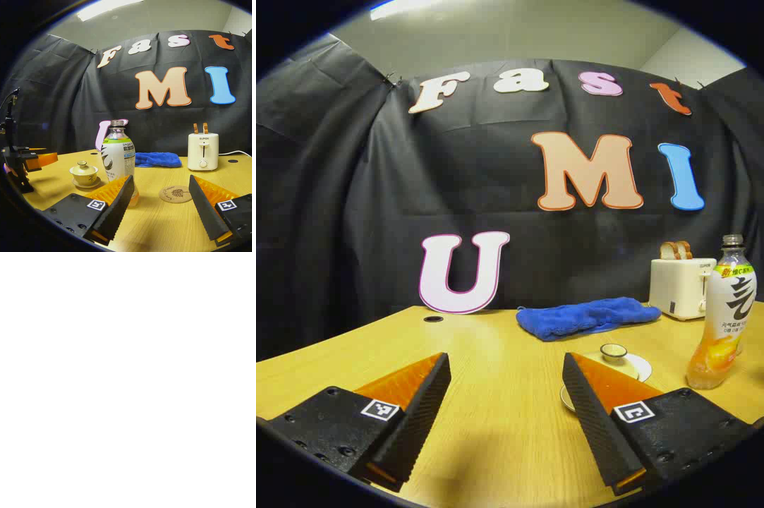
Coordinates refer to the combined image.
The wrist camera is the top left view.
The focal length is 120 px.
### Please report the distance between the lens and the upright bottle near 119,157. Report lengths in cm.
19.1 cm.

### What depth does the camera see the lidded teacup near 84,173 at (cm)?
Its depth is about 31.3 cm.

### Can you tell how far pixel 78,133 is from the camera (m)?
The depth is 1.362 m.

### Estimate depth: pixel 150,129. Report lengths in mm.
About 784 mm from the camera.

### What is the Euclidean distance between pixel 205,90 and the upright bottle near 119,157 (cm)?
The distance is about 69.6 cm.

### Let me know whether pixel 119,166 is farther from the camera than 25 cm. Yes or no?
no

